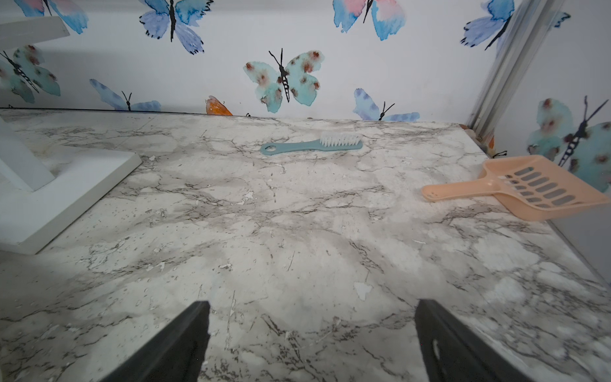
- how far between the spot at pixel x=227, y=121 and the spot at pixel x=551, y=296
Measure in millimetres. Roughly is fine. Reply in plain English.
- Just about 481 millimetres.
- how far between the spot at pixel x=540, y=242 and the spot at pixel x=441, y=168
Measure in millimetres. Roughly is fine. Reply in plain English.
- Just about 127 millimetres.
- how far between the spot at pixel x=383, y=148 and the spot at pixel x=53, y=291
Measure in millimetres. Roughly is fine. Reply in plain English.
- Just about 405 millimetres.
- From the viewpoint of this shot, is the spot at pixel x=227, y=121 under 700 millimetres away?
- yep
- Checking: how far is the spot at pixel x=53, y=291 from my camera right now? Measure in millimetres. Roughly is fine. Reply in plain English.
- The camera is 191 millimetres from the spot at pixel x=53, y=291.
